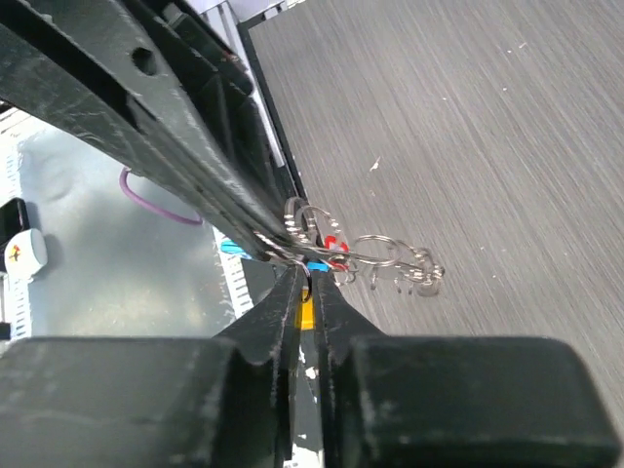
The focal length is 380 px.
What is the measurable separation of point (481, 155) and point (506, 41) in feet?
0.539

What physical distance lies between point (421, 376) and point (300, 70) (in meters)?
0.592

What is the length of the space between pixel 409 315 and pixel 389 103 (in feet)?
0.919

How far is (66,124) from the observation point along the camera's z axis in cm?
13.0

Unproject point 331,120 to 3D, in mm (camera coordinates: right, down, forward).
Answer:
(25, -158, 533)

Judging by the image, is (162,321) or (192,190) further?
(162,321)

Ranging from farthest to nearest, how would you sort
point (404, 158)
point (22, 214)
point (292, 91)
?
point (22, 214) → point (292, 91) → point (404, 158)

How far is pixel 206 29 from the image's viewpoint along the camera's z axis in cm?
16.1

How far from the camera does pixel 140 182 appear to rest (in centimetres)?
59.7

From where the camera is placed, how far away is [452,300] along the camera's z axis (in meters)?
0.431

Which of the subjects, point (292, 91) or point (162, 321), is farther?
point (292, 91)

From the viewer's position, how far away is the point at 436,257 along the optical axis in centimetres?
44.7

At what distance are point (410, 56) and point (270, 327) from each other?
0.529m

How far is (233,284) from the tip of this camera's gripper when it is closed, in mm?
375

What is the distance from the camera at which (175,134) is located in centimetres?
13.4

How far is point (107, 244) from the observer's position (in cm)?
58.3

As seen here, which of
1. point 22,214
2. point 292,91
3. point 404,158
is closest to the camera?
point 404,158

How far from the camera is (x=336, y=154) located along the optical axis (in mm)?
517

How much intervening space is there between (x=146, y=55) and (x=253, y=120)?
0.197ft

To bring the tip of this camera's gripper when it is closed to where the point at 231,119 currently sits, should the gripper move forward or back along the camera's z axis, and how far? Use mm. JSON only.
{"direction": "forward", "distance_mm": 27}

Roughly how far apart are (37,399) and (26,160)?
0.832m

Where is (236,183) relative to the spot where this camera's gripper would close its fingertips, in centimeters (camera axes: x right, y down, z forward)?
(-2.5, -3.6, -0.9)

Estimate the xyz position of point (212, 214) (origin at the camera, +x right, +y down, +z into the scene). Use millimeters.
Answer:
(-38, -7, 144)

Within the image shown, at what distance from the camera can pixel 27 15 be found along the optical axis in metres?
0.114

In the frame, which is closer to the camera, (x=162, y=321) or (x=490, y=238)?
(x=490, y=238)

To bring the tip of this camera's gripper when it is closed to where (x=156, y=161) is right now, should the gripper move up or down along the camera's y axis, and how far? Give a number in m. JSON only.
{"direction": "up", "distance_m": 0.044}

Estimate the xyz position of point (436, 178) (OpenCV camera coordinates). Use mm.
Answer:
(152, -68, 471)
